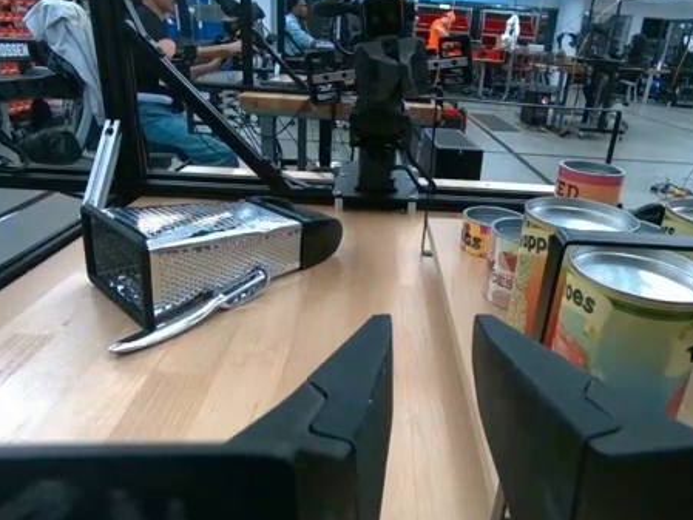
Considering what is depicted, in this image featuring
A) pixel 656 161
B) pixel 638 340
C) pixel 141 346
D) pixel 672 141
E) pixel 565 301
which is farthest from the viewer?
pixel 672 141

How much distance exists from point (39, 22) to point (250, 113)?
88.7 cm

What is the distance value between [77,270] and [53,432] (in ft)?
0.823

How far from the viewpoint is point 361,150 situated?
72.7 centimetres

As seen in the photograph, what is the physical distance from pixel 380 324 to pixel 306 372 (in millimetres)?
302

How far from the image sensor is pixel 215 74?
2153 mm

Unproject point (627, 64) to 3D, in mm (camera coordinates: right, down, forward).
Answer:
(2671, -1866, 4521)

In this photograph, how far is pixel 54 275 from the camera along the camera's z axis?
528 mm

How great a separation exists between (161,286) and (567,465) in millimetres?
413

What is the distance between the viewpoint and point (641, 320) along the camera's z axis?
202mm

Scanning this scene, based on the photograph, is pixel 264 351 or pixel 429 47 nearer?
pixel 264 351

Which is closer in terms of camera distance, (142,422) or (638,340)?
(638,340)

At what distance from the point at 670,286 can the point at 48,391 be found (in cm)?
39.0

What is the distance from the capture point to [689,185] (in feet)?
11.065

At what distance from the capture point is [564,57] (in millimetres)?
4535

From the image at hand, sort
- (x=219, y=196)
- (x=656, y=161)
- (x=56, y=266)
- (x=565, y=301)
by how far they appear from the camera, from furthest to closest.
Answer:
(x=656, y=161) > (x=219, y=196) > (x=56, y=266) > (x=565, y=301)

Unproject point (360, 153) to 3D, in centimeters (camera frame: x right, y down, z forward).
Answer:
(2.2, -15.4, 73.1)

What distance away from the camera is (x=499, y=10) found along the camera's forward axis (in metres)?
4.648

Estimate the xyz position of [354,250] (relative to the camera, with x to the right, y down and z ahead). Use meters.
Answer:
(0.011, -0.011, 0.606)

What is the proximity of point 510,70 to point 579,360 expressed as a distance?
16.546 ft

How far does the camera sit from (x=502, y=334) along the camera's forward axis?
0.092m

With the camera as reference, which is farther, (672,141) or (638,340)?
(672,141)

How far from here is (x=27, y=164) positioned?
81.1 cm
